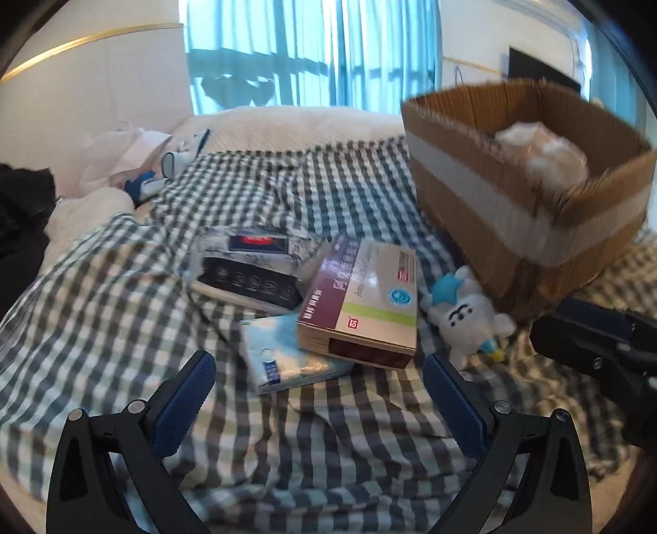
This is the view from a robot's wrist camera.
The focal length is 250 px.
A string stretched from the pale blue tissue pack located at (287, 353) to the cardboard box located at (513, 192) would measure 6.6 inches.
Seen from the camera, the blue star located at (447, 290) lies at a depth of 6.6 inches.
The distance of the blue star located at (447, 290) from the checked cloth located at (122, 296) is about 9.6 inches.
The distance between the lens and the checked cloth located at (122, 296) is 5.9 inches.
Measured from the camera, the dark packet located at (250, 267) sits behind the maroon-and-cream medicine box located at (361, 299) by 2.1 inches.
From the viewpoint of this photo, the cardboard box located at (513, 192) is 4.0 inches away.
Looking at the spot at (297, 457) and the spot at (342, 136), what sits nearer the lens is the spot at (297, 457).
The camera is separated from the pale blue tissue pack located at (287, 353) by 6.2 inches.
